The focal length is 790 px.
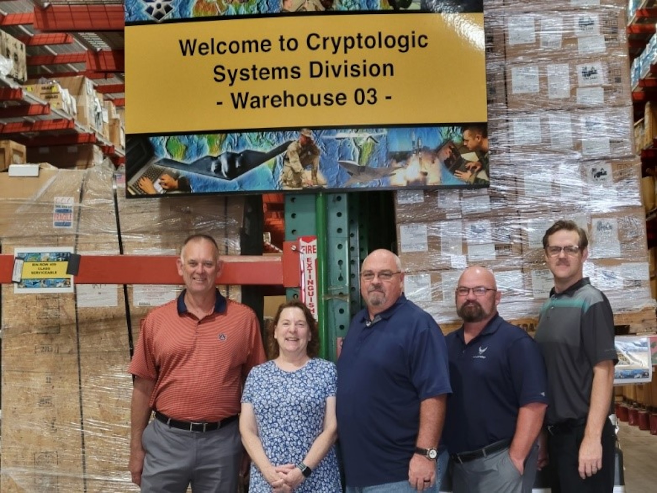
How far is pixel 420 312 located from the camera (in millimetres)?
3461

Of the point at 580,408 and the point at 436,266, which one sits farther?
the point at 436,266

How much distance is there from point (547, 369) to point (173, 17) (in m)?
2.62

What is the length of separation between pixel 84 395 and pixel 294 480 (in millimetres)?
1692

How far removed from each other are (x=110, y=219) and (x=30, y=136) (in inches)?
276

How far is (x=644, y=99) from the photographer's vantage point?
1141cm

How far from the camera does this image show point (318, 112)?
13.6 feet

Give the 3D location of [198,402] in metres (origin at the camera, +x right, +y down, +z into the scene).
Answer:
(-0.60, 0.72, 3.66)

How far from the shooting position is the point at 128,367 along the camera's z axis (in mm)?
4434

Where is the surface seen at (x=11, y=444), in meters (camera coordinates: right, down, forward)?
(-1.76, 1.10, 4.39)

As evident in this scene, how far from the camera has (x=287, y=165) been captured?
164 inches

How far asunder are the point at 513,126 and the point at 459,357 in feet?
4.51

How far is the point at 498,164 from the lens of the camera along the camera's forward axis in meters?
4.24

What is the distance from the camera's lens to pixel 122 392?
4418 millimetres

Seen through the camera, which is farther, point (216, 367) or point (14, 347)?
point (14, 347)

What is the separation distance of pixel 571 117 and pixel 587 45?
0.41m

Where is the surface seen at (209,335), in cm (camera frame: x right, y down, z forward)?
(-56, 42, 375)

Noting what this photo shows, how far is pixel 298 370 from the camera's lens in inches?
136

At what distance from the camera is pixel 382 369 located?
335cm

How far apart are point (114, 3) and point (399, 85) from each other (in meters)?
1.70
